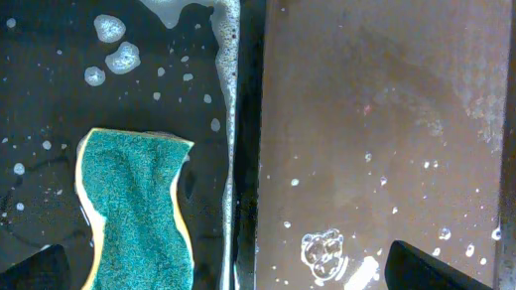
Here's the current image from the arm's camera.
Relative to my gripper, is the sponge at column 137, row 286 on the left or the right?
Hmm, left.
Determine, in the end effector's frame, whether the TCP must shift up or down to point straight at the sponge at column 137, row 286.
Go down.
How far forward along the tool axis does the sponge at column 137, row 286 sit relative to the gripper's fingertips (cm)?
8.4 cm.
